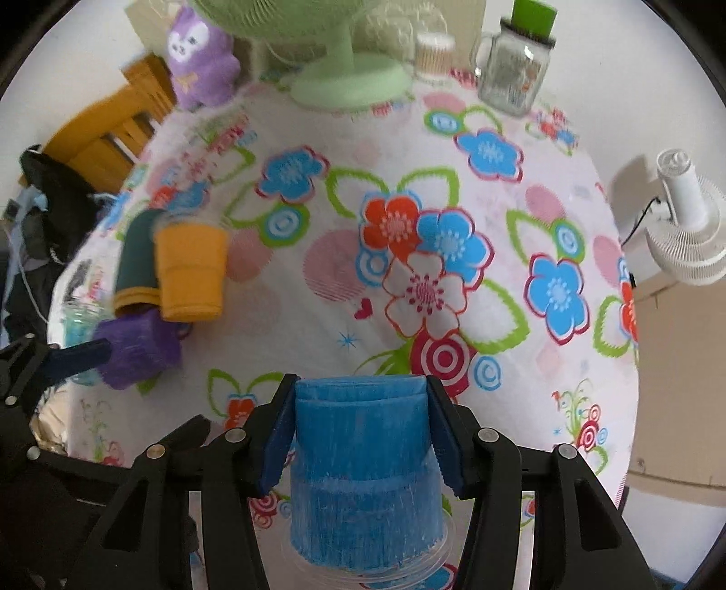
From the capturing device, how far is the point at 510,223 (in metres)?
0.230

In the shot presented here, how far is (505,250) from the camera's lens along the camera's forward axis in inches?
8.78

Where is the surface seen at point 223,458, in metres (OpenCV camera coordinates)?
(-0.038, 0.041, 0.063)

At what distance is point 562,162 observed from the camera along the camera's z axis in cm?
25.0

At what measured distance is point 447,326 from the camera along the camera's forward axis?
21.0cm

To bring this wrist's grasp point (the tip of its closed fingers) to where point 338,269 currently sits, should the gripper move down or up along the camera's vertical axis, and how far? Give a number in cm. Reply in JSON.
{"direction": "up", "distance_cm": 7.0}

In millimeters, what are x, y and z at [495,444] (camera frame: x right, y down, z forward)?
(39, 39, 68)

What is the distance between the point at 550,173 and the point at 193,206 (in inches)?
16.54

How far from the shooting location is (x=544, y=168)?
0.247 meters

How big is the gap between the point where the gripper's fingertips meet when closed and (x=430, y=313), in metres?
0.102

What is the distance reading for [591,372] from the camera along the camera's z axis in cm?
18.8

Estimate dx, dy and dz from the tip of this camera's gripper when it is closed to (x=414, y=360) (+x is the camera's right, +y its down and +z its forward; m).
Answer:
(0.039, 0.001, 0.076)

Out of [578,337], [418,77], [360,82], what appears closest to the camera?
[578,337]

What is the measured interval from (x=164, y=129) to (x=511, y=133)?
1.838 ft

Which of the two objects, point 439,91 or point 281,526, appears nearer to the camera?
point 281,526

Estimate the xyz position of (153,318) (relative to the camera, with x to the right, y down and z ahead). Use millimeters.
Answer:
(-169, 7, 182)

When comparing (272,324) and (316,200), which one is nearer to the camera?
(272,324)

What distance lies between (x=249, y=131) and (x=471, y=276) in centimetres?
32.5

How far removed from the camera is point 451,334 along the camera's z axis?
0.682 feet

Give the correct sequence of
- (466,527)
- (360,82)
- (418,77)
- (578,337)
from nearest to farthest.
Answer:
(466,527), (578,337), (360,82), (418,77)

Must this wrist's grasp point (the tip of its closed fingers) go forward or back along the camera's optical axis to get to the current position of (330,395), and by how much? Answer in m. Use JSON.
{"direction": "back", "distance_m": 0.039}

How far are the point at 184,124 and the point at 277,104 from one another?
0.180 meters

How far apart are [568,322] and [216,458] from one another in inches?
10.59

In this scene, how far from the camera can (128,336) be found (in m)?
0.169

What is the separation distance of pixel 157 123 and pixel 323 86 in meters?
0.478

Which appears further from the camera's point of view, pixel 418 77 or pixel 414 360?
pixel 418 77

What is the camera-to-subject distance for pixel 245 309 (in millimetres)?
226
